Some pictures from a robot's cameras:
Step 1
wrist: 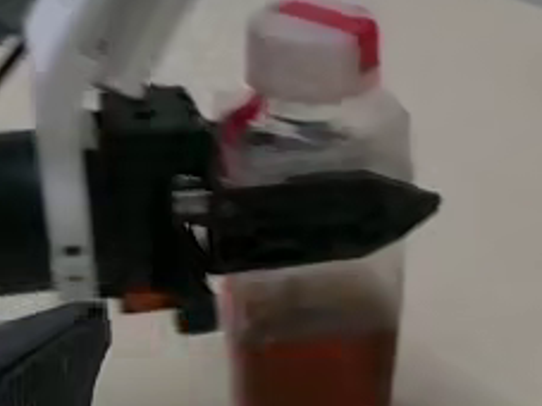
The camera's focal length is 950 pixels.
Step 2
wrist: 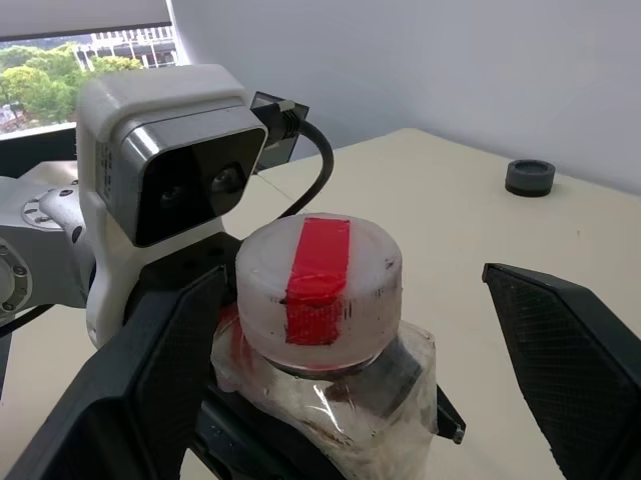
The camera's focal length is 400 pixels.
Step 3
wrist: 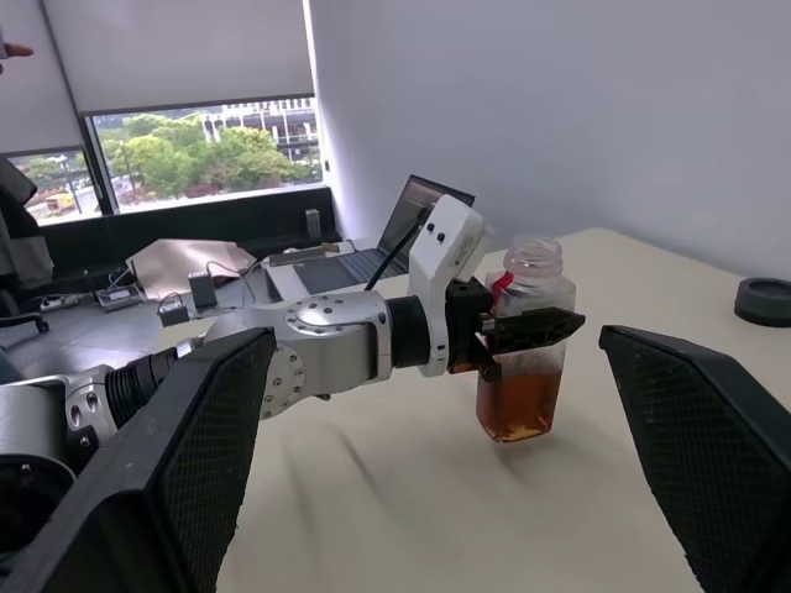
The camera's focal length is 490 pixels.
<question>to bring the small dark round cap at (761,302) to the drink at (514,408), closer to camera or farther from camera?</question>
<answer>Closer.</answer>
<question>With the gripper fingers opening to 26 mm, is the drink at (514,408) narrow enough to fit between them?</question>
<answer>Nope.</answer>
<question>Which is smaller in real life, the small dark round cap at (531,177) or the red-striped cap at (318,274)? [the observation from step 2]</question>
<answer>The red-striped cap.</answer>
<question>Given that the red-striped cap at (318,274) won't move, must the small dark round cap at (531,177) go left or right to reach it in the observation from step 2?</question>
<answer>Left.</answer>
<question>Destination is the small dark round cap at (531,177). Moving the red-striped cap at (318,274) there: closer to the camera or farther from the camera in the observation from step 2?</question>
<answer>Farther.</answer>
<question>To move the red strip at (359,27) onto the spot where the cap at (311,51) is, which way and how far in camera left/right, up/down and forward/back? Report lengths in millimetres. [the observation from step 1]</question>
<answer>12 mm left / 7 mm down / 5 mm back.</answer>
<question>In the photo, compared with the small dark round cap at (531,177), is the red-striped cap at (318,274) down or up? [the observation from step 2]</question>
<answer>Down.</answer>
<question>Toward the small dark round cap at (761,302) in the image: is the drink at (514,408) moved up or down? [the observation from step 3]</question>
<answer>Up.</answer>
